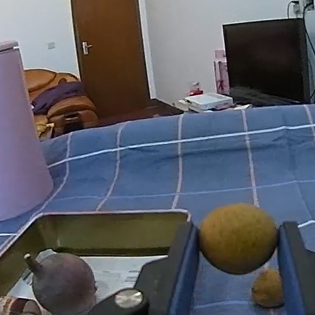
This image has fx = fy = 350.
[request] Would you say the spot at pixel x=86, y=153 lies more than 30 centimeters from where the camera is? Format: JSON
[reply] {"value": true}
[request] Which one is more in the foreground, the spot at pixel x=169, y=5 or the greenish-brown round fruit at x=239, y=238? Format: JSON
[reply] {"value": "greenish-brown round fruit at x=239, y=238"}
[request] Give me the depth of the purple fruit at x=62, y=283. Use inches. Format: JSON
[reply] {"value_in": 8.8}
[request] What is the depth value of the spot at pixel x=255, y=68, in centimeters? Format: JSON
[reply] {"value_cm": 189.3}
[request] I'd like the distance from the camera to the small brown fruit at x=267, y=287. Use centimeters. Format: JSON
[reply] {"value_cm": 20.8}
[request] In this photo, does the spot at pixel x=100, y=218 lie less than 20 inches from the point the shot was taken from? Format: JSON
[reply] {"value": true}
